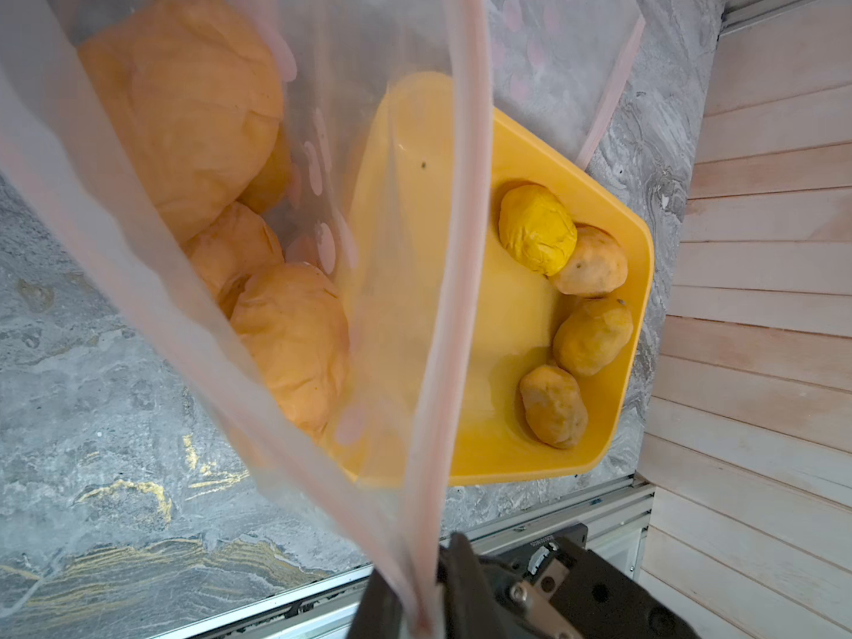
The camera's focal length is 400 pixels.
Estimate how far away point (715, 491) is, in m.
0.611
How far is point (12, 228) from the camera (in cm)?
19.3
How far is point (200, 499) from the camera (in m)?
0.261
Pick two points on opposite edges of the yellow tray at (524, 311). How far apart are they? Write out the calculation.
Physical size ≈ 25.5 cm
Edge pixels: (539, 477), (576, 168)
Size in the image = sqrt((576 - 539)^2 + (477 - 168)^2) = 311 px
